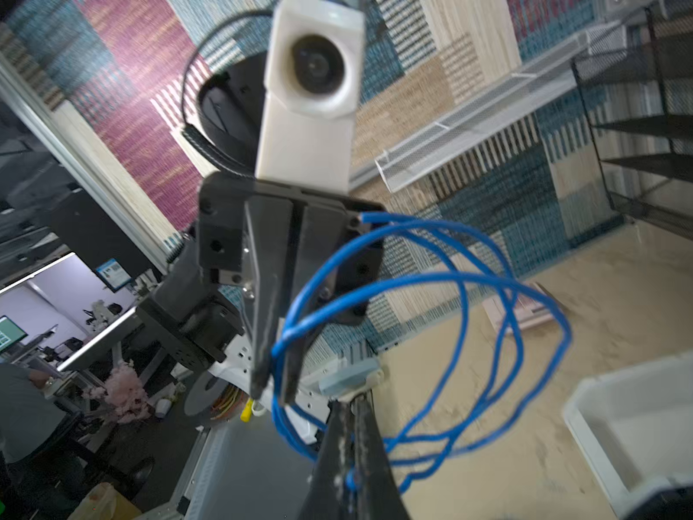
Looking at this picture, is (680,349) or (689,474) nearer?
(689,474)

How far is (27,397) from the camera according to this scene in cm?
204.4

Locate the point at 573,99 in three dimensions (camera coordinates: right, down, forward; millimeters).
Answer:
(475, -314, 599)

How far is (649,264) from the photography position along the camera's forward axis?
54.3 centimetres

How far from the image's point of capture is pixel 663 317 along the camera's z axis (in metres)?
0.464

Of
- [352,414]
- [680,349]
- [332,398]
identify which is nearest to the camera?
[352,414]

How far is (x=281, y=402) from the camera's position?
0.326ft

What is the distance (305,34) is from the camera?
102mm

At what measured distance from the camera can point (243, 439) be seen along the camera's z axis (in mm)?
787

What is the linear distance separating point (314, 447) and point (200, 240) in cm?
42.7

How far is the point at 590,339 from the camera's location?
0.501 meters

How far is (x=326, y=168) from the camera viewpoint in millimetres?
150

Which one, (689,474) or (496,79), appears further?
(496,79)

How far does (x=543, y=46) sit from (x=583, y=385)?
0.579m

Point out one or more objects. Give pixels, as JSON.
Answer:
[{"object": "strand", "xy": [457, 279]}]

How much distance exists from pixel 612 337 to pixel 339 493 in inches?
24.37

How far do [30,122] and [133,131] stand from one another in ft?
0.570

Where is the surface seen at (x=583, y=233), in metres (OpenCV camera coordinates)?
(0.591, -0.061, 0.718)
